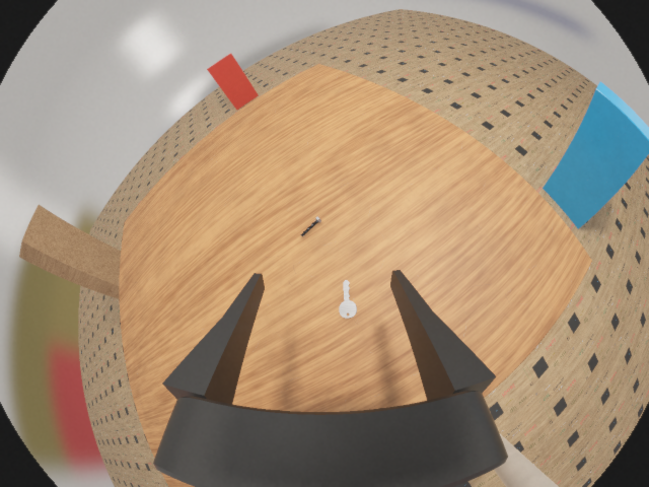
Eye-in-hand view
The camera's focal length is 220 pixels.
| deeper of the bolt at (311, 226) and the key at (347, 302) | the bolt |
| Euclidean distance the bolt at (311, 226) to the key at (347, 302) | 12.5 centimeters |
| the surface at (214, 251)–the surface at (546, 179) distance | 166.5 centimeters |
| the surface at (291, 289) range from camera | 31.0 centimeters |
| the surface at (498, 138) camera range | 104.8 centimeters |
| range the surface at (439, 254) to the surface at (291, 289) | 20.7 centimeters |
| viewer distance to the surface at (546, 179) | 84.4 centimeters |
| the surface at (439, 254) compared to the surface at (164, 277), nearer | the surface at (439, 254) |
